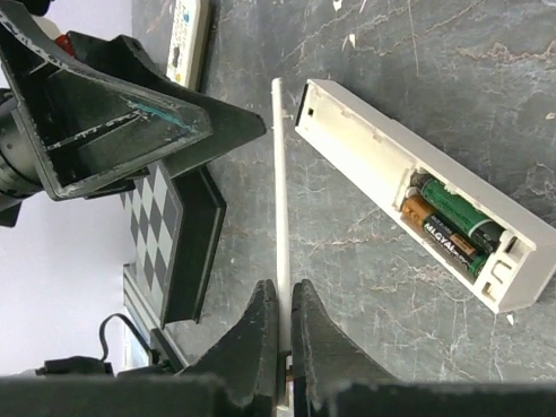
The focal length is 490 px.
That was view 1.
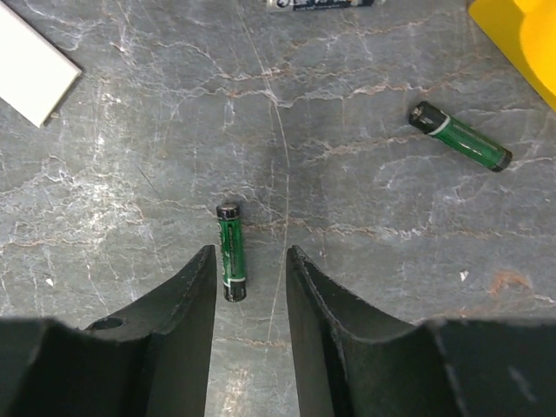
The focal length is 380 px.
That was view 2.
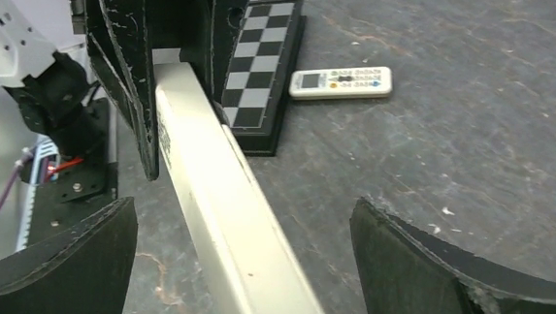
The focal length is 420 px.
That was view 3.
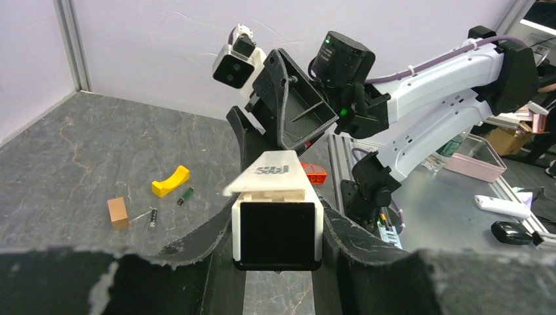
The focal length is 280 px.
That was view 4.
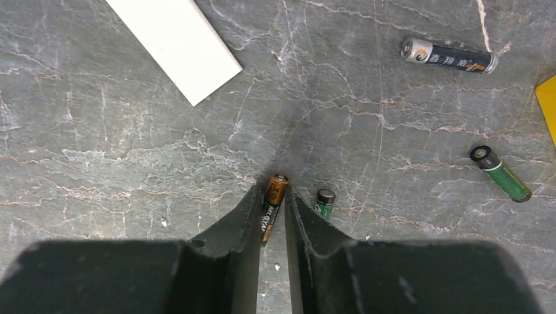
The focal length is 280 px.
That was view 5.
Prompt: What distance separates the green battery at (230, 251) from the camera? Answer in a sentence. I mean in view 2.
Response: The green battery at (230, 251) has a depth from the camera of 15.7 cm.

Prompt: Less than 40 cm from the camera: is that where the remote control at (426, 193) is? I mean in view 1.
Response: yes

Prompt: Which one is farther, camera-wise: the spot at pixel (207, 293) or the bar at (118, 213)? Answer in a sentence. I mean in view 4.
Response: For the spot at pixel (207, 293) versus the bar at (118, 213), the deeper object is the bar at (118, 213).

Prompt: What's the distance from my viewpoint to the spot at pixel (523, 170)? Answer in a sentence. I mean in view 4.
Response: The distance between the camera and the spot at pixel (523, 170) comes out to 274.5 cm.

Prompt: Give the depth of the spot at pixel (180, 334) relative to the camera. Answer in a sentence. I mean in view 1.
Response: The depth of the spot at pixel (180, 334) is 56.7 cm.

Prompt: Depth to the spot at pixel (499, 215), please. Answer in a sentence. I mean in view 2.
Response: The spot at pixel (499, 215) appears at a camera distance of 16.9 cm.

